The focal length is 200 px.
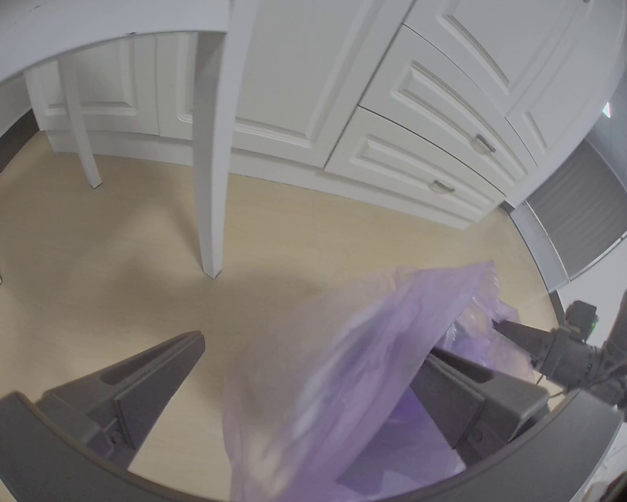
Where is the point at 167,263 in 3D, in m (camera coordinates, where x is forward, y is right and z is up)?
(0.317, -0.262, -0.026)

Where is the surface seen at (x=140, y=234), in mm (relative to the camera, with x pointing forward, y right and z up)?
(316, -334, 28)

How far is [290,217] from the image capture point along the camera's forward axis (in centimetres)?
48.9

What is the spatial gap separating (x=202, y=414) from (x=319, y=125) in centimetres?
56.3

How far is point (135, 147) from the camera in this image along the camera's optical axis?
35.4 centimetres

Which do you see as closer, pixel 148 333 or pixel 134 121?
pixel 148 333

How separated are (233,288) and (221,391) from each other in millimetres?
172

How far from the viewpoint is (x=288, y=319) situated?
35.3 centimetres

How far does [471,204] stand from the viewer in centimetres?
68.9

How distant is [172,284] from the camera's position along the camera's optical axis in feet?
1.00

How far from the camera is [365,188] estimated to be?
22.95 inches

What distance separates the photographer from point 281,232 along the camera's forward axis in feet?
1.49

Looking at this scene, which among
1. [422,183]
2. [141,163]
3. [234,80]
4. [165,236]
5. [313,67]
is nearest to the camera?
[234,80]

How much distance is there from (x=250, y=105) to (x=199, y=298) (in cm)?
37.6

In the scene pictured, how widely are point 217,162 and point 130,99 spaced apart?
0.38m

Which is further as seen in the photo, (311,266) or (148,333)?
(311,266)

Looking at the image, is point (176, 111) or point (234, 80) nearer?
point (234, 80)

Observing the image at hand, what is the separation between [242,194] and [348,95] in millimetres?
325

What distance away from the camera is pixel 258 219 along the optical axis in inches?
17.57

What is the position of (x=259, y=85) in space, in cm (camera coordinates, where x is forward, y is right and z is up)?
(30.1, -9.5, 30.6)

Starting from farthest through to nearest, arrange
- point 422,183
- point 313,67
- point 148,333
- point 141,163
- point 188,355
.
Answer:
1. point 422,183
2. point 141,163
3. point 313,67
4. point 148,333
5. point 188,355

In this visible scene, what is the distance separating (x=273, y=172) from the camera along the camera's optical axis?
497mm

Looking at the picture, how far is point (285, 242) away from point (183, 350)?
0.38m
